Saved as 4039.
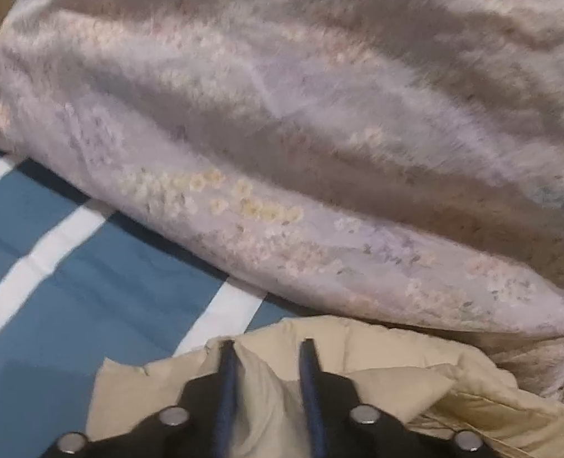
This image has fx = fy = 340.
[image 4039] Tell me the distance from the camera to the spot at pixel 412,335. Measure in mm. Roughly 184 millimeters.
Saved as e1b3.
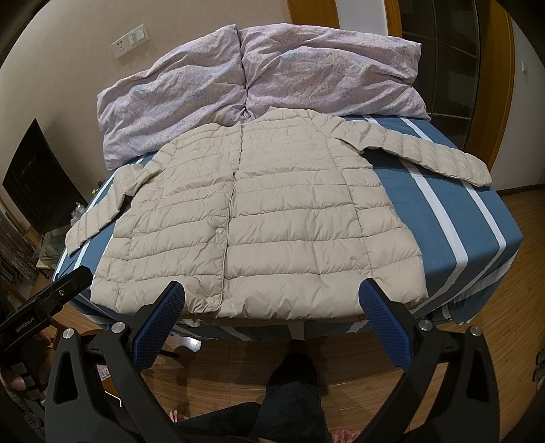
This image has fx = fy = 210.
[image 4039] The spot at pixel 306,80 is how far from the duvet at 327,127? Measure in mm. Roughly 27 millimeters.
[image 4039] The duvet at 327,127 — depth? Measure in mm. Roughly 170 millimeters.
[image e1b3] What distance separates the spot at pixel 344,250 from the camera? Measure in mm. Roughly 240 millimeters.
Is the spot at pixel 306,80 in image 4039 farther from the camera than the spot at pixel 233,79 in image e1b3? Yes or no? No.
